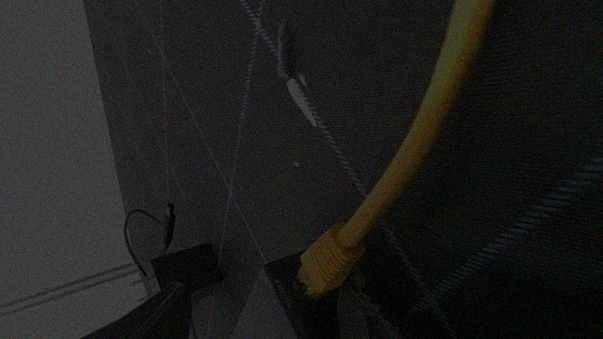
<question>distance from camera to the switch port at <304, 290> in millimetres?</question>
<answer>151 millimeters</answer>
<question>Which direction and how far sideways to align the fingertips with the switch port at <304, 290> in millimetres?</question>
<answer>right by 13 millimeters</answer>
